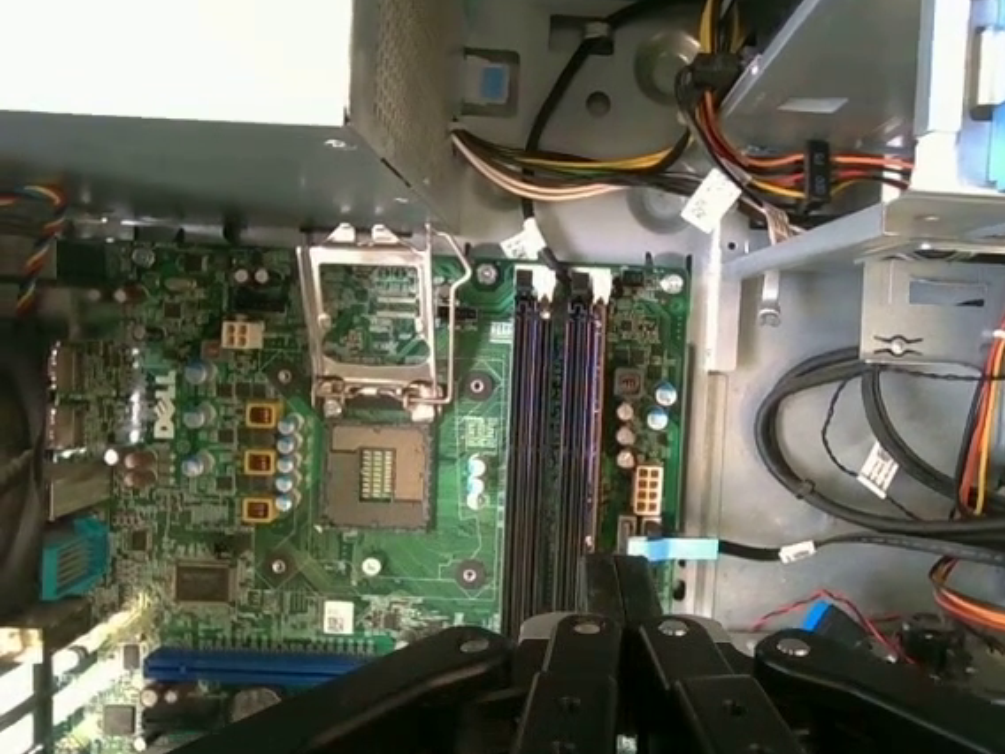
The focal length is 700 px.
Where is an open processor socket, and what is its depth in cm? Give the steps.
Position in the image: (375, 478)
Edge pixels: (327, 475), (429, 478)
Span in the image = sqrt((429 - 327)^2 + (478 - 475)^2) = 102 px
Actual span ≈ 4.0 cm
Distance = focal length * actual span / span in the image = 700 * 4.0 / 102 = 27.5 cm
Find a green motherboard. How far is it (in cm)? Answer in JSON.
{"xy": [214, 461], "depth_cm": 27.0}
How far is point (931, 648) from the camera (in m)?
0.263
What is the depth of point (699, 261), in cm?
28.2
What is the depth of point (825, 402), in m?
0.290
